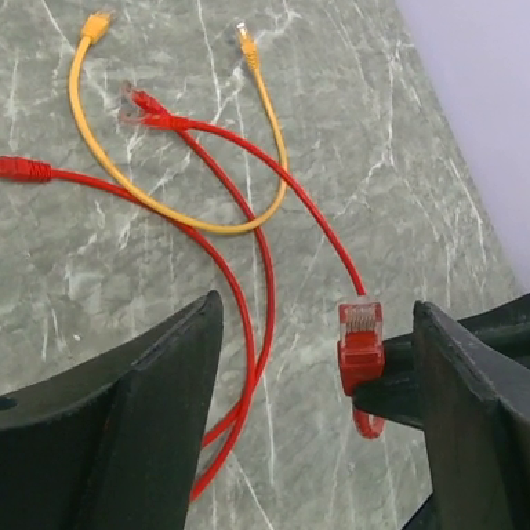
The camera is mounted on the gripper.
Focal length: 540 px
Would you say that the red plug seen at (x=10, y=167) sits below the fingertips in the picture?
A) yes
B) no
B) no
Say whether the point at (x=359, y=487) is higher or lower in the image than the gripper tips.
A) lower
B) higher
A) lower
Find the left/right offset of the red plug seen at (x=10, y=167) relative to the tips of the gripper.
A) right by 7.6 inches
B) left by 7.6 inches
B) left by 7.6 inches
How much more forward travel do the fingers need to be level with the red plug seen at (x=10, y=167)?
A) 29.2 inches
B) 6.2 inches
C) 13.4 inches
B) 6.2 inches
